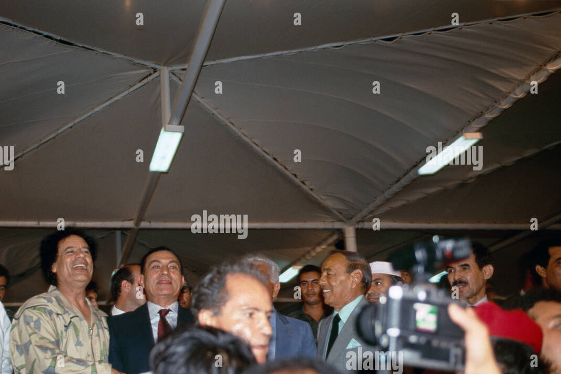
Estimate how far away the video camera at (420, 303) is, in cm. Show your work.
Edge pixels: (433, 236), (433, 369)
Actual span ≈ 31.1 cm
Span in the image = 369 - 236 = 133 px
Focal length ≈ 560 px
Depth = focal length * actual span / span in the image = 560 * 31.1 / 133 = 130.9 cm
